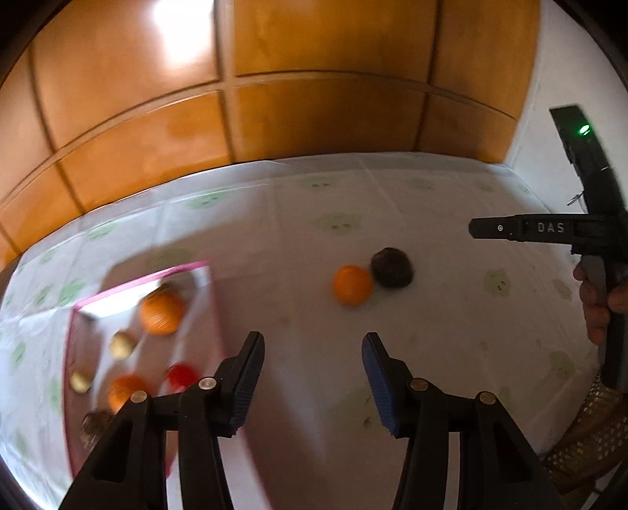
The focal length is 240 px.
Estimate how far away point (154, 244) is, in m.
0.266
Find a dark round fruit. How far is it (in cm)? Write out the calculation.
Pixel: (393, 268)
Opposite edges: (382, 249), (401, 288)
Span in the image = √((401 − 382)² + (288 − 249)²) = 43 px
True span ≈ 4.4 cm
Distance = focal length × true span / span in the image = 240 × 4.4 / 43 = 24.6 cm
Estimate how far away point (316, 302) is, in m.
0.226
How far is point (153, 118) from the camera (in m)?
0.278
